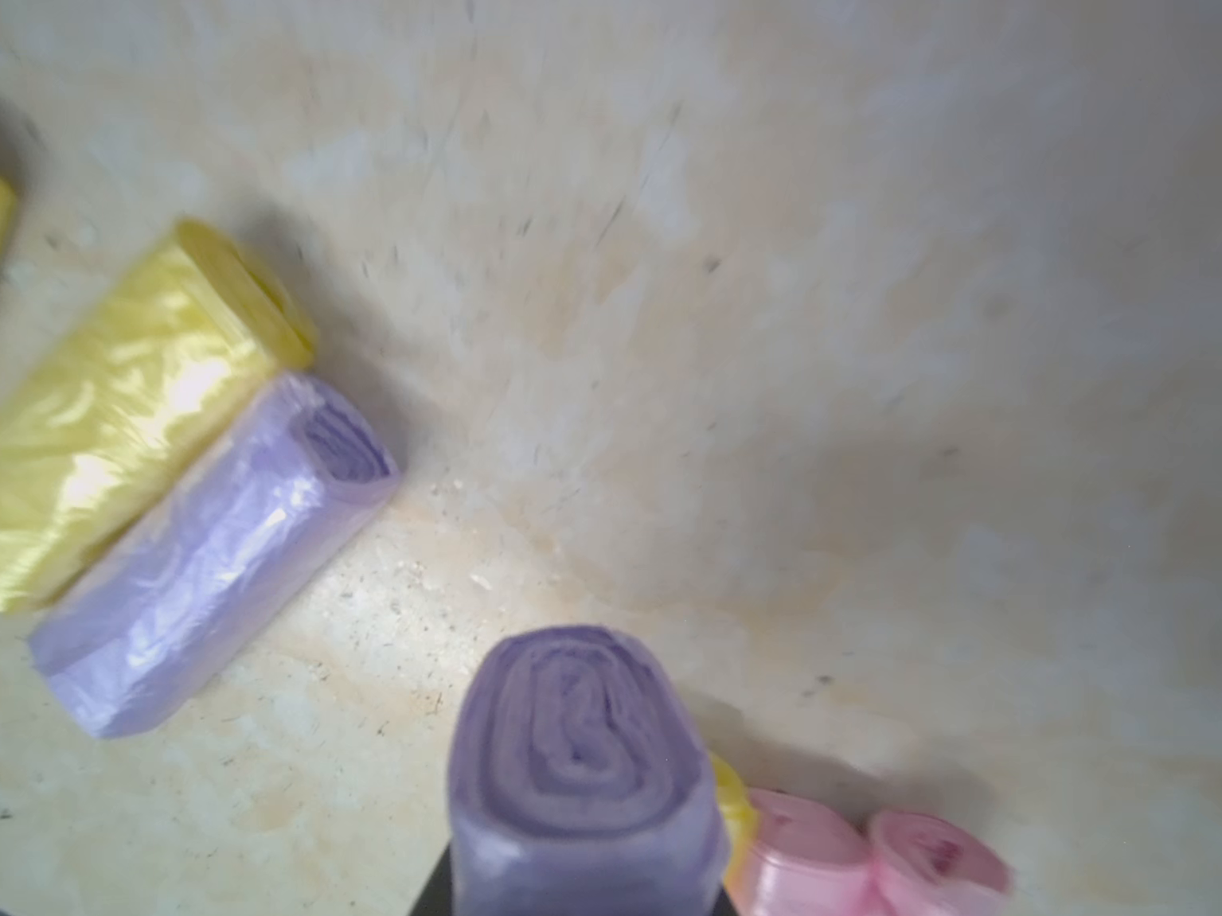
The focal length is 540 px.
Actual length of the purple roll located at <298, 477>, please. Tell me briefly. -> The longest measurement of the purple roll located at <298, 477> is around 105 mm.
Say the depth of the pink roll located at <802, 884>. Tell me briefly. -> Along the camera's viewing axis, the pink roll located at <802, 884> is 138 mm out.
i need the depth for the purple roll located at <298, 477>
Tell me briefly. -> Measured from the camera, the purple roll located at <298, 477> is 121 mm away.
